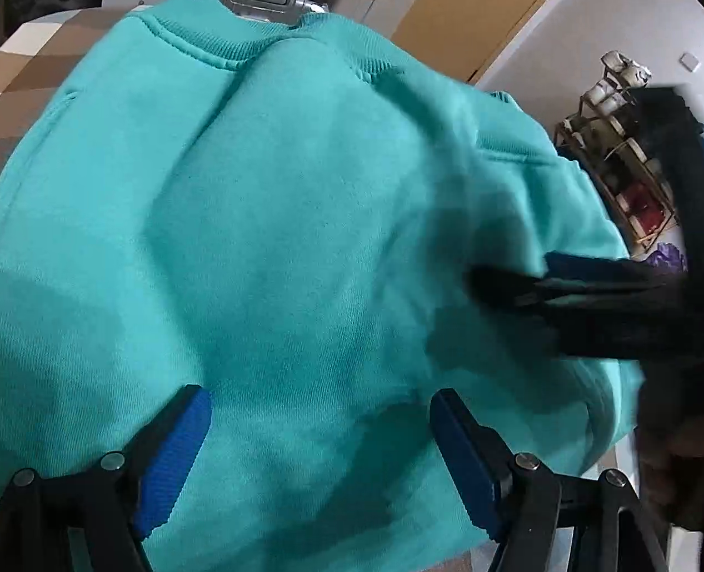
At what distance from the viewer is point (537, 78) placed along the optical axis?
1.459 m

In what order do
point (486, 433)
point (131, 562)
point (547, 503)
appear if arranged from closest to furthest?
point (131, 562)
point (547, 503)
point (486, 433)

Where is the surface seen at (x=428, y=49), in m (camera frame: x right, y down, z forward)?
(0.455, -1.316, 1.547)

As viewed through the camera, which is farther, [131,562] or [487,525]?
[487,525]

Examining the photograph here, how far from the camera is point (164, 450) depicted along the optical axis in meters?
0.068

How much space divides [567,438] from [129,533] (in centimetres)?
17.2

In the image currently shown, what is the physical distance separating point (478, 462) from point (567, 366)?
9.9cm

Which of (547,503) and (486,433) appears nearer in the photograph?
(547,503)

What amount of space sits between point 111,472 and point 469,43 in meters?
2.207

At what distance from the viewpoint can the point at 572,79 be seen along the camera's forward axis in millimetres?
1272

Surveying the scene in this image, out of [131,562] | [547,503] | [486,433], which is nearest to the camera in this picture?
[131,562]

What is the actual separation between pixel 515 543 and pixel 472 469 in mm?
31

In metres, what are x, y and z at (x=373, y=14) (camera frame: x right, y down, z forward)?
(0.105, -0.988, 0.954)

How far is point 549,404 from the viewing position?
0.134 metres

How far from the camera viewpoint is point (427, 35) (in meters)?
1.462

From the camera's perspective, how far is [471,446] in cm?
8.1

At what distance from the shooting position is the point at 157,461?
64mm

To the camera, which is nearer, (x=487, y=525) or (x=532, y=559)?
(x=532, y=559)

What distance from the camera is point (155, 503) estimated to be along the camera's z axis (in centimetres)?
5.9

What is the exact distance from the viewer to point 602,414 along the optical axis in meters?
0.130

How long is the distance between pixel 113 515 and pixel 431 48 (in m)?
2.096

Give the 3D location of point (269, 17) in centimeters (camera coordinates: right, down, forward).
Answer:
(-21.2, -78.1, 74.3)
